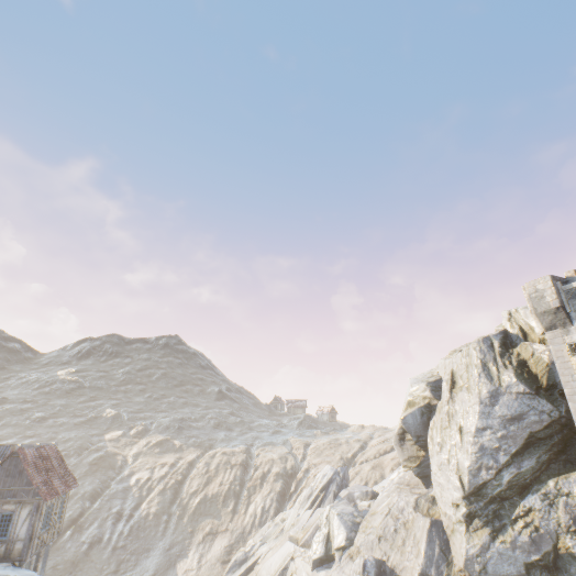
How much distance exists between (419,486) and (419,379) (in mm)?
9019

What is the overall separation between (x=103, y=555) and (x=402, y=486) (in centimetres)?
3432

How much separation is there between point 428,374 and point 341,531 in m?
16.1

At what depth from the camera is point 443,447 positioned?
2672 cm

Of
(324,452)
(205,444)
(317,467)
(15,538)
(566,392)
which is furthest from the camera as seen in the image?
(205,444)

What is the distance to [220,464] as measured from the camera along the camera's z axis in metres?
59.5

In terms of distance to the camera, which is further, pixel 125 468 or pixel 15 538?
pixel 125 468

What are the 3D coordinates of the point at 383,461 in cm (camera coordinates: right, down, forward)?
(1390, 2538, 5366)

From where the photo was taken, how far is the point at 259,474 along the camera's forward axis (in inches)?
2205

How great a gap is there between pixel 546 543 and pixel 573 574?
57.5 inches

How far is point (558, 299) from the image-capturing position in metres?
19.8

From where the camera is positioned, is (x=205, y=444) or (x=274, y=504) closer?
(x=274, y=504)

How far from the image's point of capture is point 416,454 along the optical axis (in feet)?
110

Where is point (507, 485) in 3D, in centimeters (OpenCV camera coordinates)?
(1285, 1154, 2167)

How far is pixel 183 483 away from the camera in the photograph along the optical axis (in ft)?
183

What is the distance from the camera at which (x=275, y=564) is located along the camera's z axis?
35442 mm

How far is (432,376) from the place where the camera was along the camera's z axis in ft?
112

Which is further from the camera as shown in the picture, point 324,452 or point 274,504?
point 324,452

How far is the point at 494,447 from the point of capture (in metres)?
22.5

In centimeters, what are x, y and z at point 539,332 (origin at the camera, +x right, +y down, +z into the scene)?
(1678, 292, 2422)

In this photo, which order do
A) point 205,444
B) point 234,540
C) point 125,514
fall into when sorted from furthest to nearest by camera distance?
point 205,444 > point 125,514 > point 234,540

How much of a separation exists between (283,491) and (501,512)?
36.9 metres

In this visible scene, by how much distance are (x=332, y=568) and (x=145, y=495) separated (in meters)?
33.0
